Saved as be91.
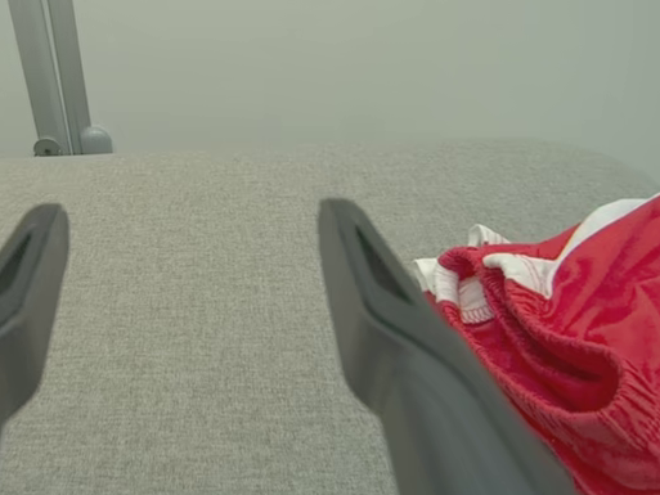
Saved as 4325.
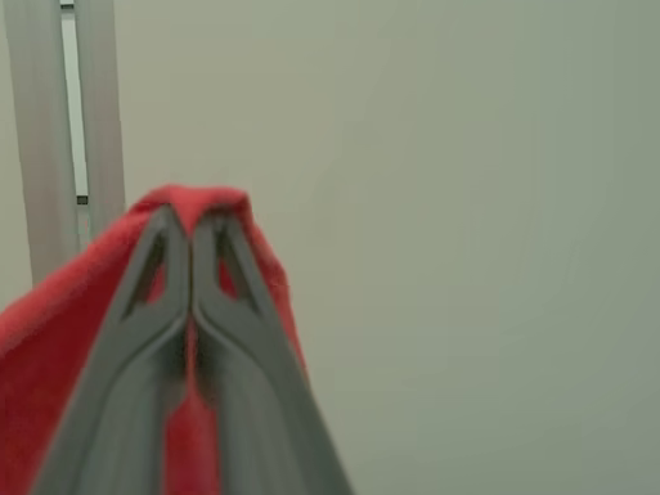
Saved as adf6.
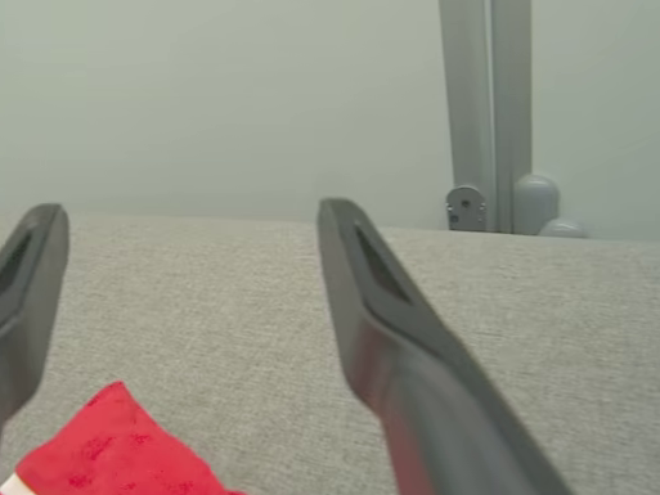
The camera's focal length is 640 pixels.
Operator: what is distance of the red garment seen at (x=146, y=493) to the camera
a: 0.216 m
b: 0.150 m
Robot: a
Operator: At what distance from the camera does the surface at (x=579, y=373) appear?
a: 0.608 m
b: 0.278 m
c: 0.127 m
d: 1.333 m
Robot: b
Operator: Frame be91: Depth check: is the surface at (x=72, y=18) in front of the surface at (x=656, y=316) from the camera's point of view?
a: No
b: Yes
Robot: a
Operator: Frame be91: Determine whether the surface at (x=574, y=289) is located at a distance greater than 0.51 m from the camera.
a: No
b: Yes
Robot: a
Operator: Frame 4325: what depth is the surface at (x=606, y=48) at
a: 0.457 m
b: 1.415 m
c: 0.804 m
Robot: a
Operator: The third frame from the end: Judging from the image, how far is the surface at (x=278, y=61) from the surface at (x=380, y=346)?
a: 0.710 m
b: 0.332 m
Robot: a
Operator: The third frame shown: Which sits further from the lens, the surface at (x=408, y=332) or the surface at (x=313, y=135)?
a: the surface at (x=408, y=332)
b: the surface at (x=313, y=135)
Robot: b
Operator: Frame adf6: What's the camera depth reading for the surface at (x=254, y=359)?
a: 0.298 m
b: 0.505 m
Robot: a
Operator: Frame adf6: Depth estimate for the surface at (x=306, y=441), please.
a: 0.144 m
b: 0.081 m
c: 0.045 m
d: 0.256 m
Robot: d
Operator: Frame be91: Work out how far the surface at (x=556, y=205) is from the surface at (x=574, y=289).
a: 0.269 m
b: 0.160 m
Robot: b
